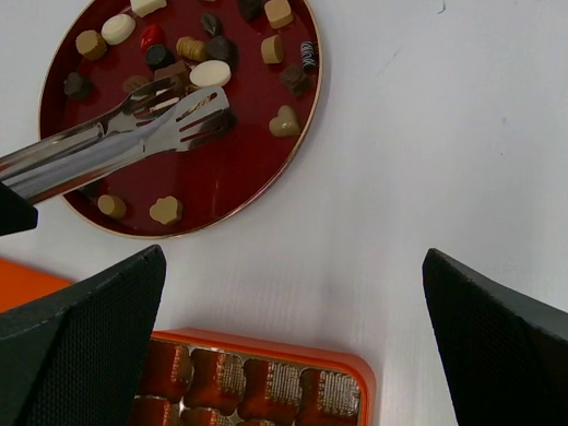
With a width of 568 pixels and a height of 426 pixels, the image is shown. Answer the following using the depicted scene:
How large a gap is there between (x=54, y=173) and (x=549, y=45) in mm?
388

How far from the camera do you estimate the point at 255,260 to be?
376mm

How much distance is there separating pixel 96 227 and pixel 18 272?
0.117 metres

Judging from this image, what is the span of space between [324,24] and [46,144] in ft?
0.877

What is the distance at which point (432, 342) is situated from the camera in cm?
32.1

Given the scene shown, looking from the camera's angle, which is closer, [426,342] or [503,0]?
[426,342]

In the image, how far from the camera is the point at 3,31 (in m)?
0.532

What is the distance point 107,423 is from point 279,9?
39.0 centimetres

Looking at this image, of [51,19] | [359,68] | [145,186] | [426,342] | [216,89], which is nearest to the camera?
[426,342]

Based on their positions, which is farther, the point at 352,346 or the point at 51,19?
the point at 51,19

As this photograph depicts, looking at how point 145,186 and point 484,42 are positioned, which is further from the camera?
point 145,186

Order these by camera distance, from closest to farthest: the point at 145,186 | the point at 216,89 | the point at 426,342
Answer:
1. the point at 426,342
2. the point at 216,89
3. the point at 145,186

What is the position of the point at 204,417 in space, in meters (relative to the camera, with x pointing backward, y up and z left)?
(-0.318, -0.151, 0.058)

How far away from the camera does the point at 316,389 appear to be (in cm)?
32.8

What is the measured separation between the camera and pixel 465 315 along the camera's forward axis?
0.363ft

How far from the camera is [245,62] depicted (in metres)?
0.417

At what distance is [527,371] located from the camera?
8.1cm

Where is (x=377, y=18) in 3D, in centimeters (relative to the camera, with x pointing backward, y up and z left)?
(-39.0, 18.1, -8.7)

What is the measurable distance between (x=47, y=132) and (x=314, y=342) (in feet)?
1.132

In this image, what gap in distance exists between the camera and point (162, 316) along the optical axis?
39.0 cm

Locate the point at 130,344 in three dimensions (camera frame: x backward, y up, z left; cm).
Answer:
(-12.2, -3.7, 4.3)

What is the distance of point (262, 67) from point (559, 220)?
288mm

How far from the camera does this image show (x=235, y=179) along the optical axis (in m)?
0.393
